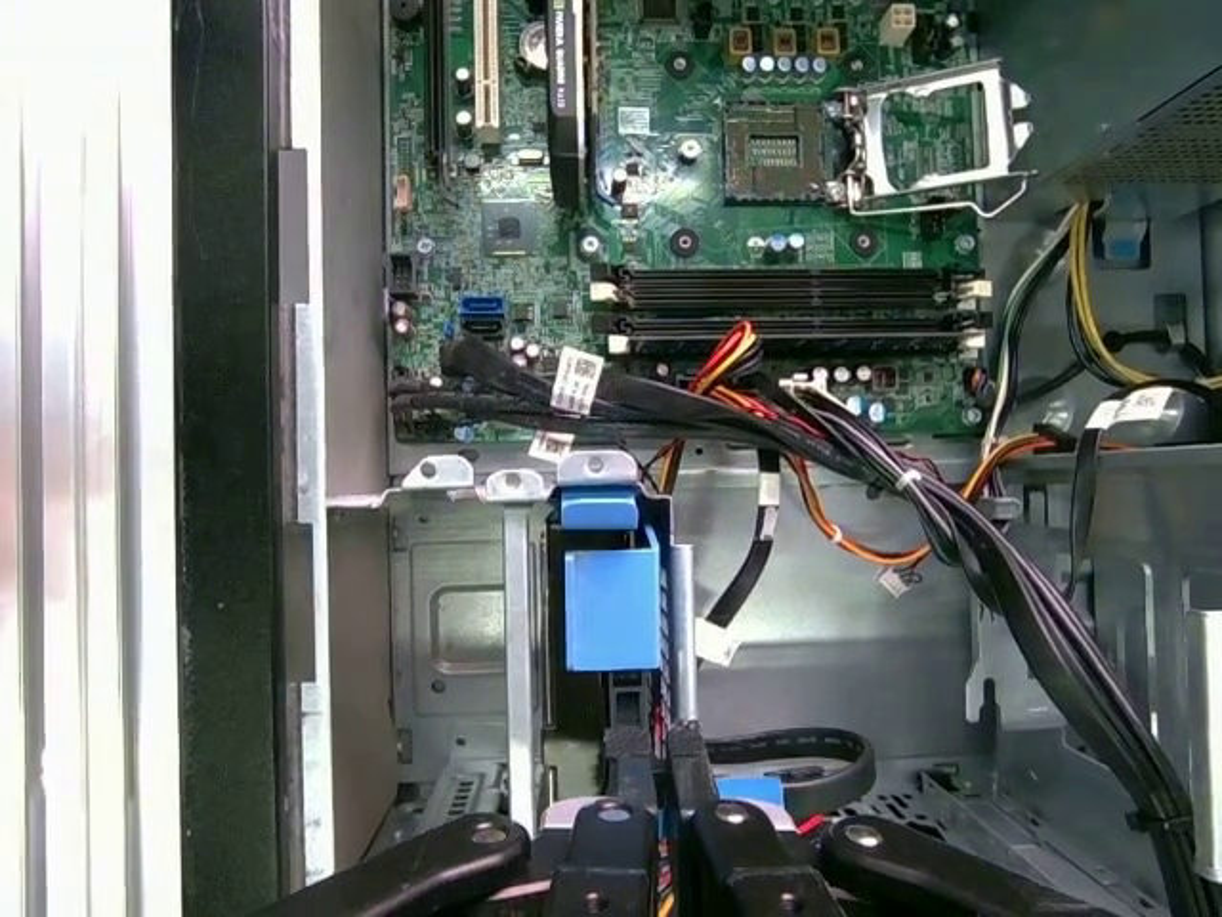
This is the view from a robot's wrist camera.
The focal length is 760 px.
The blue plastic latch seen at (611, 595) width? Around 0.020 metres
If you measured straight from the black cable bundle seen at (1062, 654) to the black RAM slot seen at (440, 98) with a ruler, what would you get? Around 0.289 metres
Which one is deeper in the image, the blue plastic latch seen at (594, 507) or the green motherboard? The green motherboard
